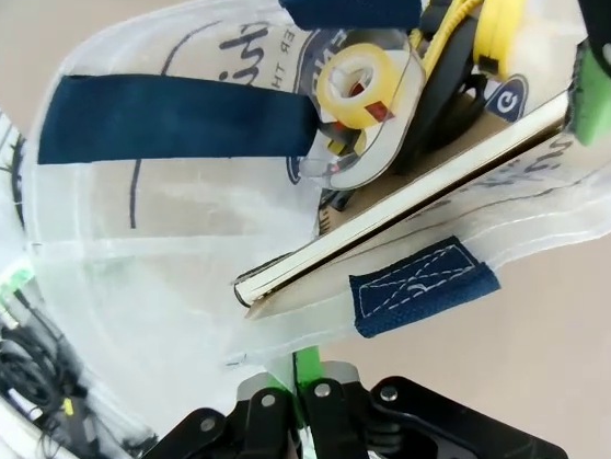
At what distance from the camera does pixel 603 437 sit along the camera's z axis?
17.06 inches

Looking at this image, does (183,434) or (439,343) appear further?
(439,343)

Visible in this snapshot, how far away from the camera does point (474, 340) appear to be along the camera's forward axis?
377mm

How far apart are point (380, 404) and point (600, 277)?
38.7cm

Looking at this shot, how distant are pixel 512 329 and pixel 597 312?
113 millimetres

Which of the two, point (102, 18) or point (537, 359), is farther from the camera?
point (537, 359)

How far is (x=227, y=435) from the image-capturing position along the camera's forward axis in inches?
3.60

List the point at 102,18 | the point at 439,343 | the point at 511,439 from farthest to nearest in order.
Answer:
1. the point at 439,343
2. the point at 102,18
3. the point at 511,439

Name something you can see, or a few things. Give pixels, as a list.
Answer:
- clear dispenser (353, 87)
- notebook (407, 202)
- yellow tape measure (486, 26)

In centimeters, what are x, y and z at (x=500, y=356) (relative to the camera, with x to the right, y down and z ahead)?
(21.5, 13.8, 38.3)

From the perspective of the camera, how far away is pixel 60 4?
0.975ft

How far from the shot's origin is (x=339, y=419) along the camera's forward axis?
0.288 feet

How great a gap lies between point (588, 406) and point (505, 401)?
0.154m

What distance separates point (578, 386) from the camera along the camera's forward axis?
39.5 centimetres

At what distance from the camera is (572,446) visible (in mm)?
440

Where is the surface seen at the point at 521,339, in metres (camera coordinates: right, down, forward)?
(0.234, 0.117, 0.373)

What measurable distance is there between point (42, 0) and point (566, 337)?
67.9cm

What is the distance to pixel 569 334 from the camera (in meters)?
0.367
